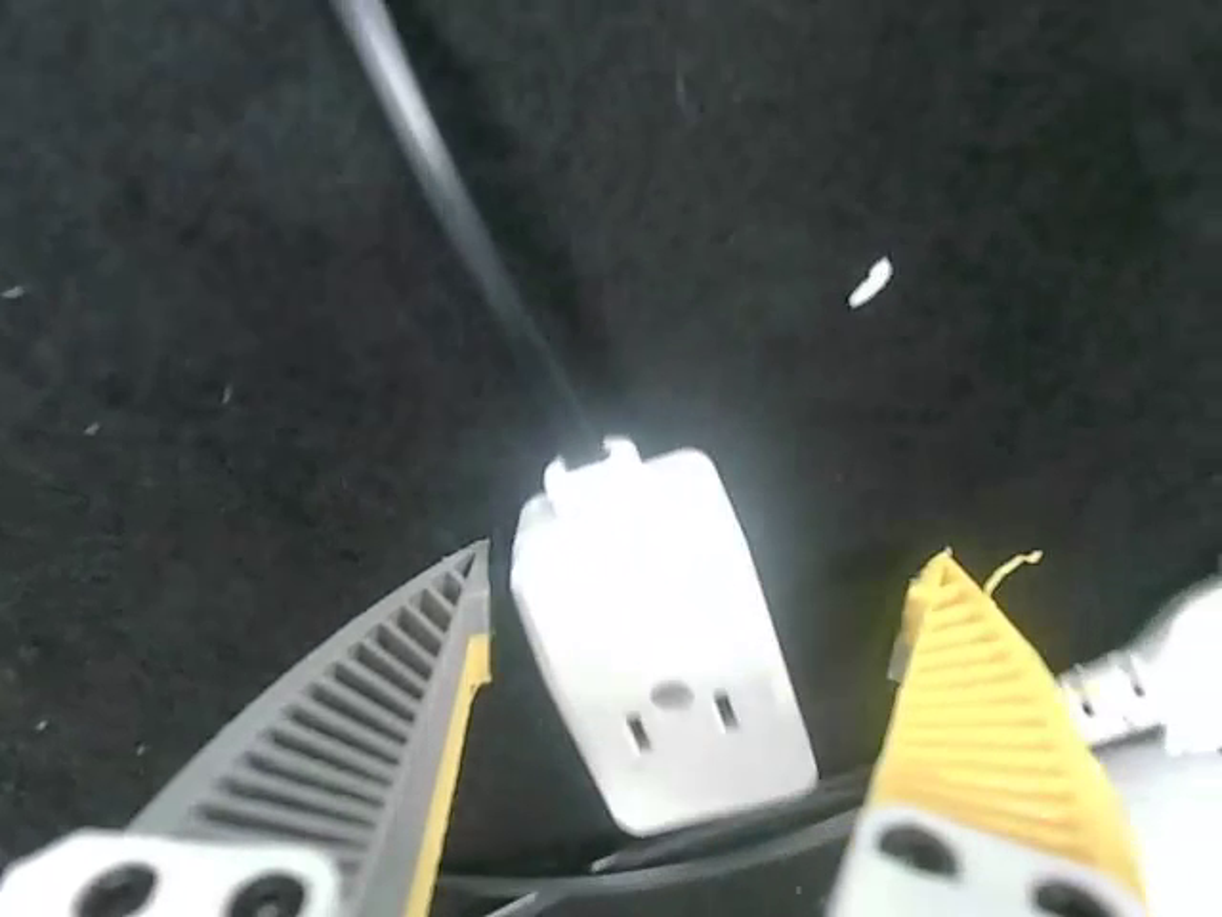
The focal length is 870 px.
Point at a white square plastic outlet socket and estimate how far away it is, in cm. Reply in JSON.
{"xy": [638, 593], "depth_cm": 10.9}
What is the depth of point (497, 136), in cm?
9.8
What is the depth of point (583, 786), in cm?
14.6
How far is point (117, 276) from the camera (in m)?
0.10
